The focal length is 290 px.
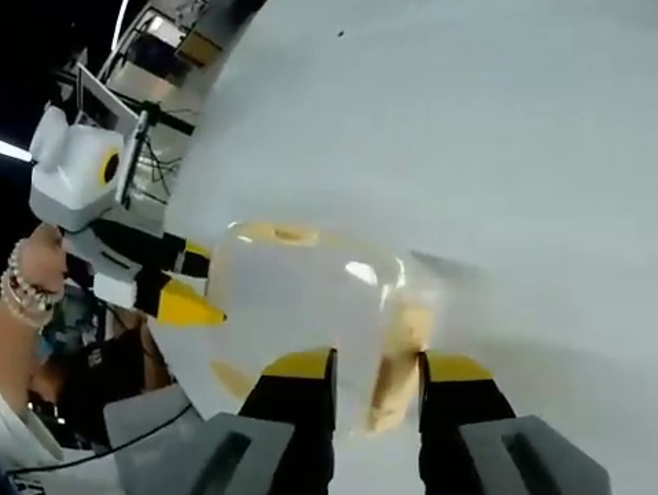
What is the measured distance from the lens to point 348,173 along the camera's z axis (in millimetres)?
252

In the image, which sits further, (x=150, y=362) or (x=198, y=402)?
(x=150, y=362)

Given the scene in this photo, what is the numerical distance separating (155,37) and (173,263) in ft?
19.40

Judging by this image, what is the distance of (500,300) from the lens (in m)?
0.15

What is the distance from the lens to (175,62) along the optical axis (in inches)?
157.27

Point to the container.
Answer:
(307,282)

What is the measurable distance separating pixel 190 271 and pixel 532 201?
0.27 metres

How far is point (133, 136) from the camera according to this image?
56.1 cm

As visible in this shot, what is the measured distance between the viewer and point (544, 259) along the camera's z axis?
135 mm

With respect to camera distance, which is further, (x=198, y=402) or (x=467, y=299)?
(x=198, y=402)

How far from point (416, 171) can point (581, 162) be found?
0.398 feet

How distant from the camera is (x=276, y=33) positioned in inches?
19.19

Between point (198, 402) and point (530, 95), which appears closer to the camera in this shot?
point (530, 95)

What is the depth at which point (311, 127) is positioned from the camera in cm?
30.7

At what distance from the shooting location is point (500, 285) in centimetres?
15.2

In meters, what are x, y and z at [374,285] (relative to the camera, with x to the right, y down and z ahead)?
(0.031, 0.027, 0.202)

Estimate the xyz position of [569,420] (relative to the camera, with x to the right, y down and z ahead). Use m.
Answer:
(0.132, 0.106, 0.102)

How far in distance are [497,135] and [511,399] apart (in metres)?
0.17
